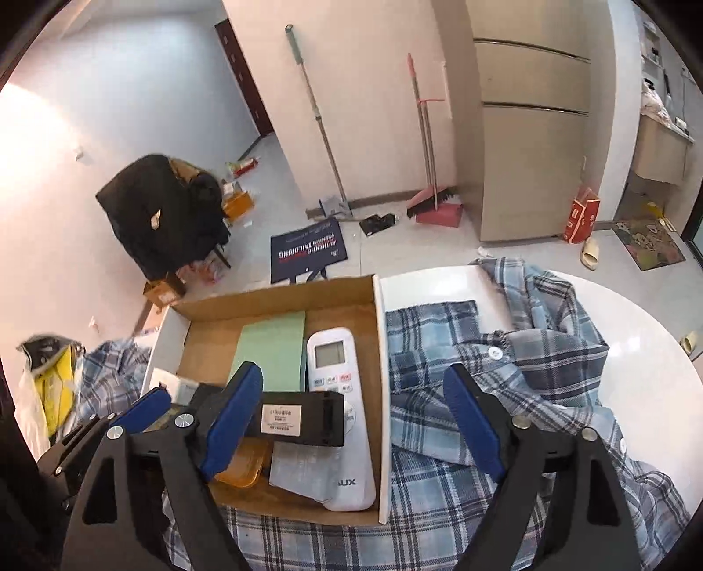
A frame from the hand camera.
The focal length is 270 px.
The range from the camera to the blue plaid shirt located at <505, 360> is 0.176 m.
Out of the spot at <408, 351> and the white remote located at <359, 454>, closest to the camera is the white remote located at <359, 454>.
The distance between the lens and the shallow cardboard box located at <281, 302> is 0.246 m.
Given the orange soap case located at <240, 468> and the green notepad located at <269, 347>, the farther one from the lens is the green notepad.
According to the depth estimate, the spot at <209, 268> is 1.545 m from the camera.
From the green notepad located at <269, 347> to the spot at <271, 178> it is 2.489 m.
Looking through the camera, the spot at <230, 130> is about 2.784 m away.
